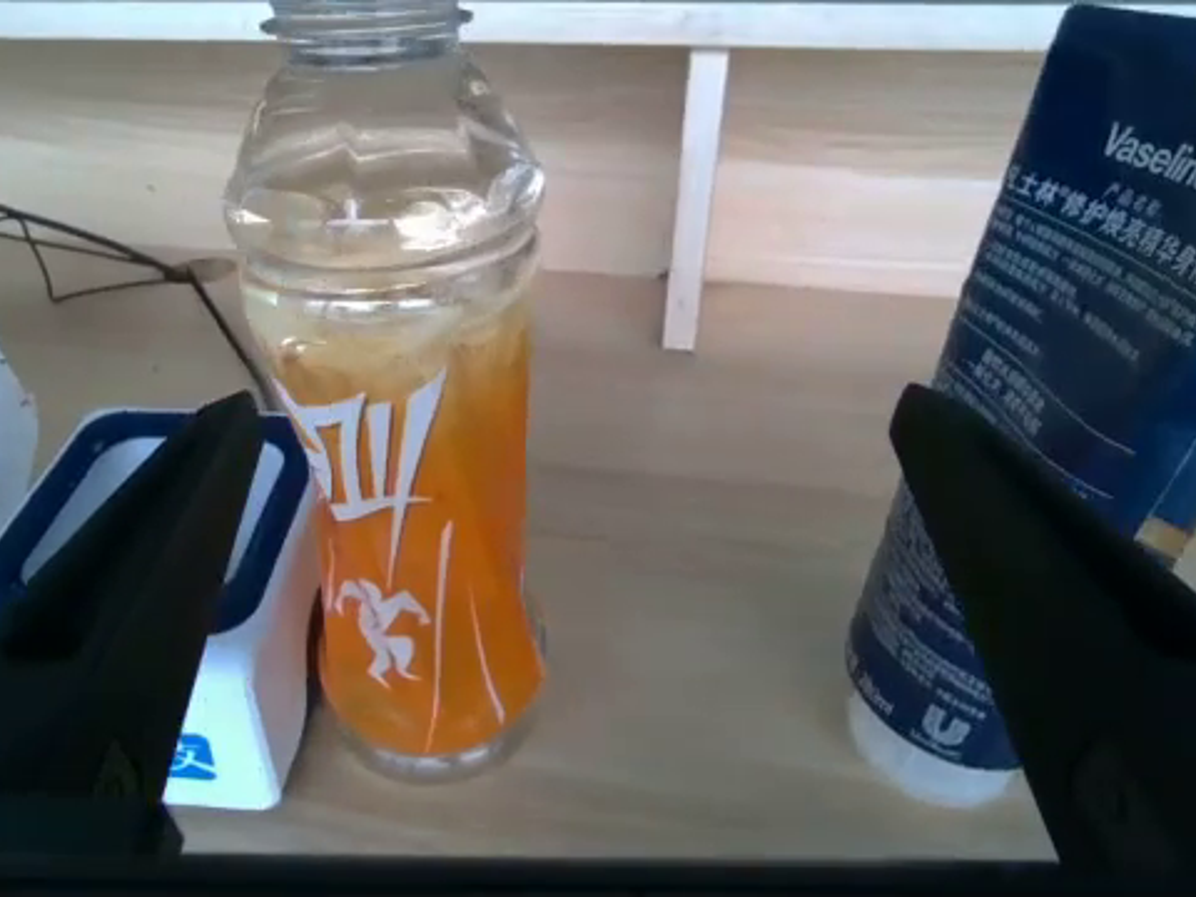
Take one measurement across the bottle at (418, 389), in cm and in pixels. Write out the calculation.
True span ≈ 5.5 cm
Endpoints: (276, 390), (527, 389)
Apparent span = sqrt((527 - 276)^2 + (390 - 389)^2) = 251 px
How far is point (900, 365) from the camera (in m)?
0.41
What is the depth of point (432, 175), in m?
0.14
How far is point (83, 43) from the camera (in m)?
0.55
